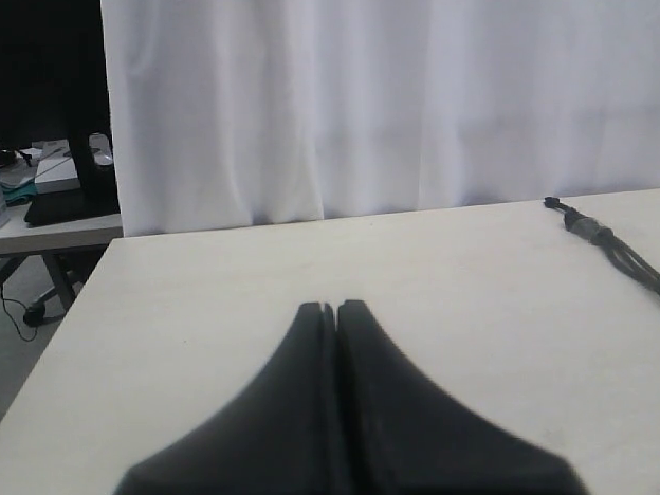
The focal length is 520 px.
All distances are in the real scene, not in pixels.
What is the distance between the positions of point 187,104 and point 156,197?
135 mm

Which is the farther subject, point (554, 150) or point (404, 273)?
point (554, 150)

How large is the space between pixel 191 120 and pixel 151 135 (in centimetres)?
5.8

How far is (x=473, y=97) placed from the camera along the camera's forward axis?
2.173 feet

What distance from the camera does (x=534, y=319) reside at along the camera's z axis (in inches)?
19.11

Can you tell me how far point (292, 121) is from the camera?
2.075 ft

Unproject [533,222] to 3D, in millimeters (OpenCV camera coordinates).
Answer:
(260, -32, 667)

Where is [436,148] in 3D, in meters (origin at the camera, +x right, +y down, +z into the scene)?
(0.141, -0.131, 0.685)

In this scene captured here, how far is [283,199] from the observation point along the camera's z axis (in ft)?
2.264

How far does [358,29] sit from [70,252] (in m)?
0.529

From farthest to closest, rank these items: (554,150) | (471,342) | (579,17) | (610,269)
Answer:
(554,150), (579,17), (610,269), (471,342)

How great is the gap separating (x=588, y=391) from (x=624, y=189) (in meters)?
0.448

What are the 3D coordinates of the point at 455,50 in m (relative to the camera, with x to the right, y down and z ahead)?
(0.153, -0.241, 0.628)

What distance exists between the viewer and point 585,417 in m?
0.381

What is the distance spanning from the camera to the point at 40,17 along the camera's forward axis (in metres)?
0.678

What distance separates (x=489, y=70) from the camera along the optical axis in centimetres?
64.7

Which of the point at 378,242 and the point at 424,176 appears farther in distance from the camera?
the point at 424,176

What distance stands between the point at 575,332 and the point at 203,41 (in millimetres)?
491

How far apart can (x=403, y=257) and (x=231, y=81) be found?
11.41 inches

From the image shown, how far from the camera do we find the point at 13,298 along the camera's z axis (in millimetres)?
1729

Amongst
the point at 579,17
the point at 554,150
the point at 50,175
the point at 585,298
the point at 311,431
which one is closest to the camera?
the point at 311,431

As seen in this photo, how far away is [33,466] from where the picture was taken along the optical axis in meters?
0.373

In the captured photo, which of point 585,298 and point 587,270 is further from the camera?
point 587,270
